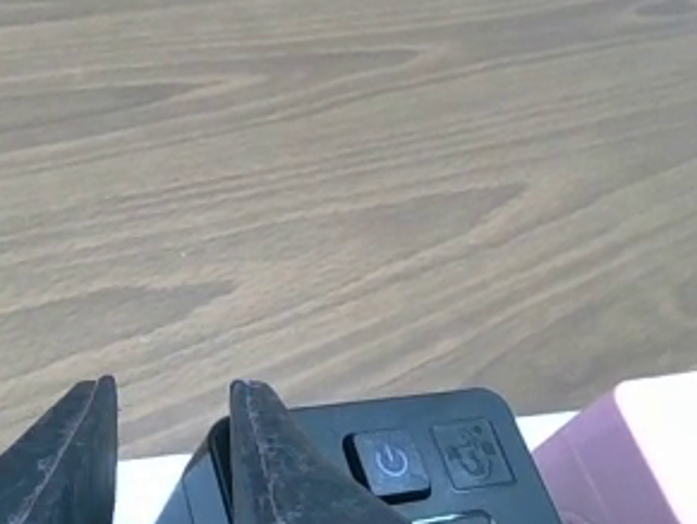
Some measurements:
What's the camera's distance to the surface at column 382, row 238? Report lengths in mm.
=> Close to 319 mm.
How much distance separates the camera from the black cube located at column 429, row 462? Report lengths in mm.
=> That's 161 mm.
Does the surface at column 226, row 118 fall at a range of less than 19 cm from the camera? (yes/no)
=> No
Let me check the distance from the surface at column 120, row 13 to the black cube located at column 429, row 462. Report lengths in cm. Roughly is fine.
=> 24 cm
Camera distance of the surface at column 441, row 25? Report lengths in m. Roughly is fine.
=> That's 0.41 m.
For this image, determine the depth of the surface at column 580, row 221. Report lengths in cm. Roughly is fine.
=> Approximately 36 cm.
